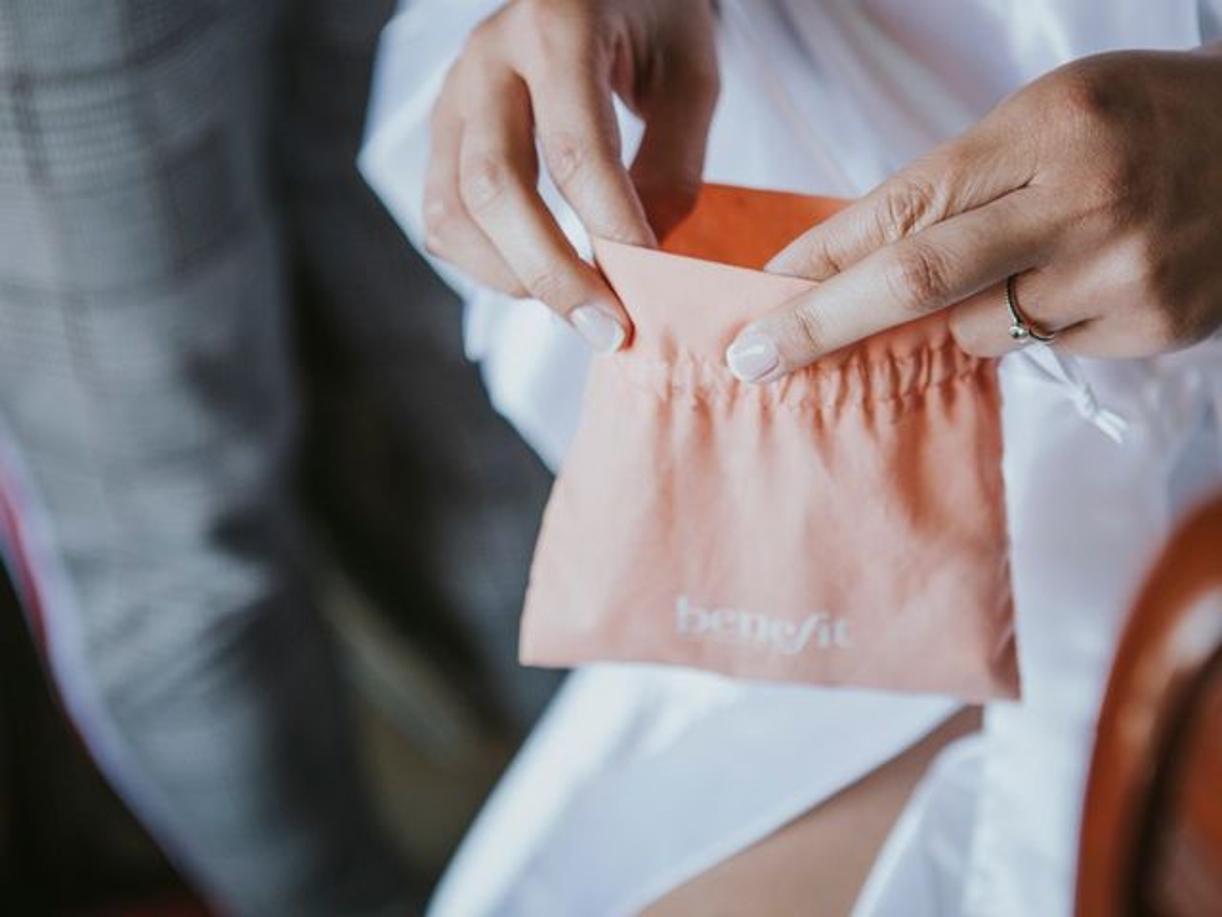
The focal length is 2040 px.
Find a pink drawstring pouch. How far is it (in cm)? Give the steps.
Position in the image: (774, 488)
Opposite edges: (594, 251), (1014, 675)
Apparent size = √((1014 − 594)² + (675 − 251)²) = 597 px
Real size ≈ 14.0 cm
Distance = focal length × real size ÷ apparent size = 2040 × 14.0 ÷ 597 = 47.8 cm
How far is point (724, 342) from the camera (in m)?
0.453
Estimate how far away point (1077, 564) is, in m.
0.557
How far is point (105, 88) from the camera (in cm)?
62.3
